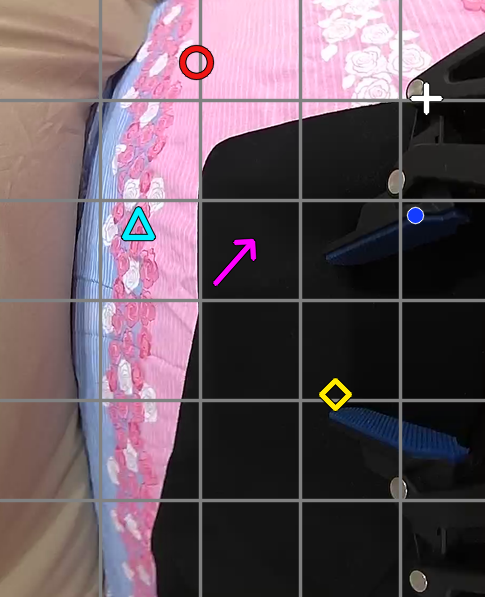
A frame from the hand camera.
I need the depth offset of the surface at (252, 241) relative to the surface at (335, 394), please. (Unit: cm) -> 3.1
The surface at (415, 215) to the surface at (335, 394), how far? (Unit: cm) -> 8.3
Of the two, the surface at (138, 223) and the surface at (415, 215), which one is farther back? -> surface at (138, 223)
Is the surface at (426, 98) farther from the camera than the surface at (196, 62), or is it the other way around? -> surface at (196, 62)
